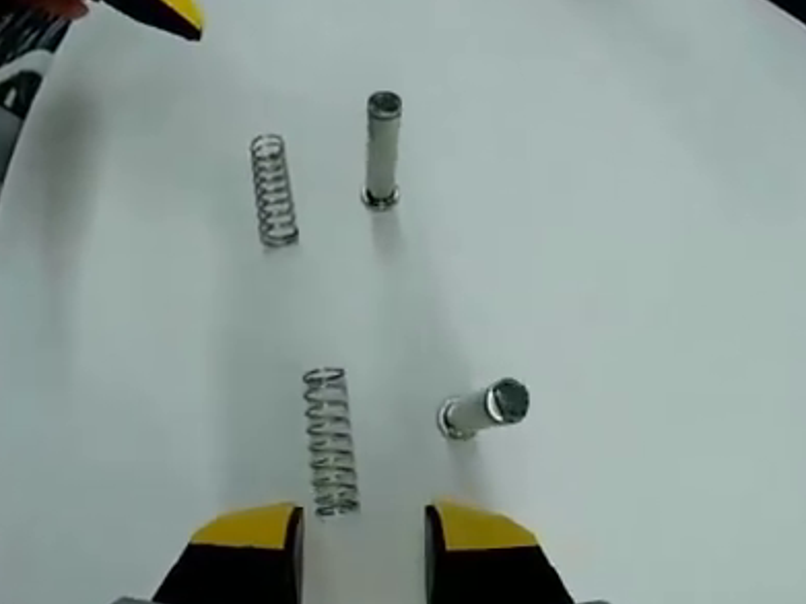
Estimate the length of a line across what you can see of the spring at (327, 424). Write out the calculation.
True size: about 5.6 cm
Opposite edges: (321, 367), (338, 517)
Size in pixels = sqrt((338 - 321)^2 + (517 - 367)^2) = 151 px
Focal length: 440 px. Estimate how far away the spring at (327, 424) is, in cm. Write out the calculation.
Distance = focal length * true size / size in pixels = 440 * 5.6 / 151 = 16.3 cm
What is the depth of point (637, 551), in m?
0.13
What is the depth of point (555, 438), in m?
0.15
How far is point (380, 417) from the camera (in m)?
0.15
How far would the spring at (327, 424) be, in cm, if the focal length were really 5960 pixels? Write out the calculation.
Distance = focal length * true size / size in pixels = 5960 * 5.6 / 151 = 221.0 cm
